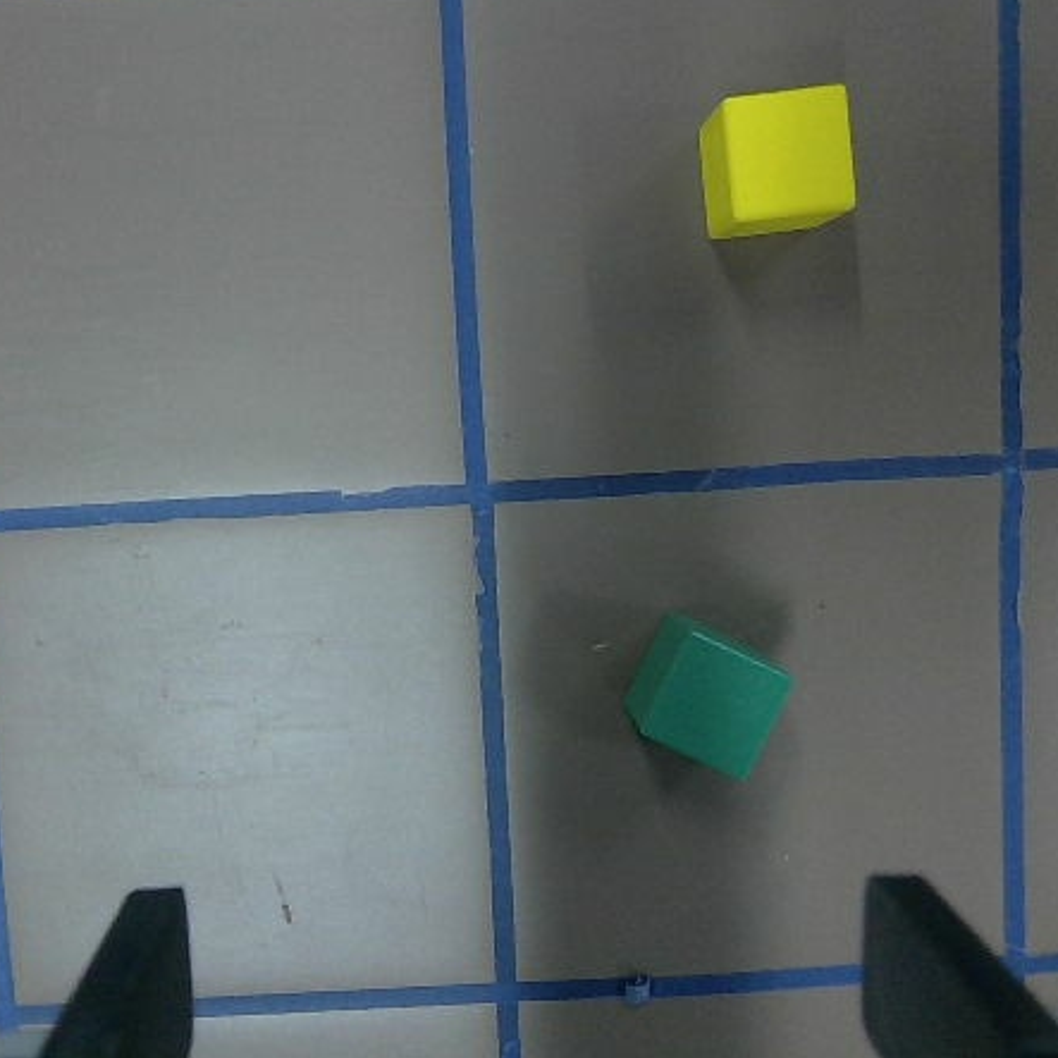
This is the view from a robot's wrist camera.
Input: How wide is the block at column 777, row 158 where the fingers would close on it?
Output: 0.059 m
